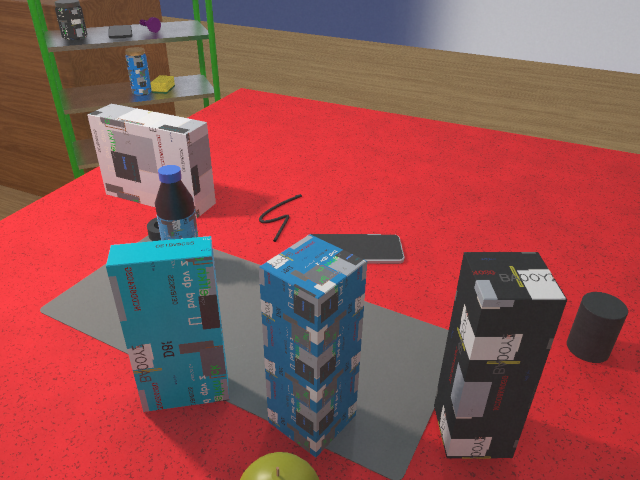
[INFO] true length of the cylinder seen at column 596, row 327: 8.7 cm
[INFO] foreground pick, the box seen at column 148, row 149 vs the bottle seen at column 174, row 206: The bottle
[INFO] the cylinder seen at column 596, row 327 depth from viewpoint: 64.0 cm
